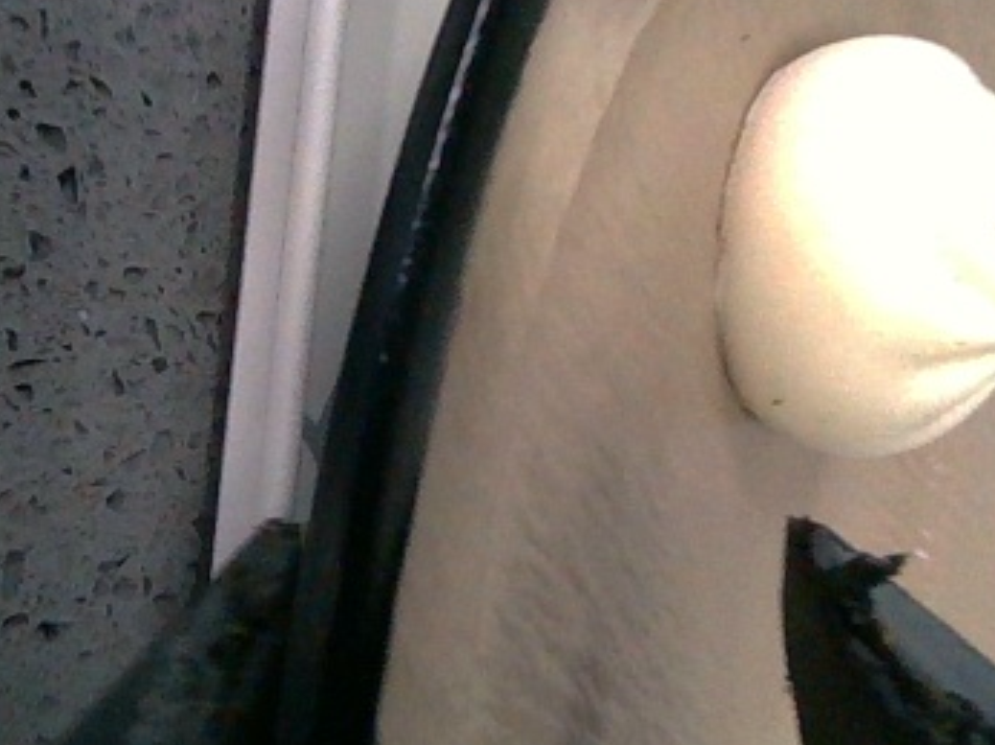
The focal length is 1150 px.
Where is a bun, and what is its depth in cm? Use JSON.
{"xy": [890, 243], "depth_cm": 13.7}
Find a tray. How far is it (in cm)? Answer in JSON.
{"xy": [375, 27], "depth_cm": 12.1}
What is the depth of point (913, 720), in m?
0.075
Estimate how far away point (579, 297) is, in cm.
12.1
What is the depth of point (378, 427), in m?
0.066
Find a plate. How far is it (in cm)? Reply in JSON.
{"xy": [659, 317], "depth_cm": 13.7}
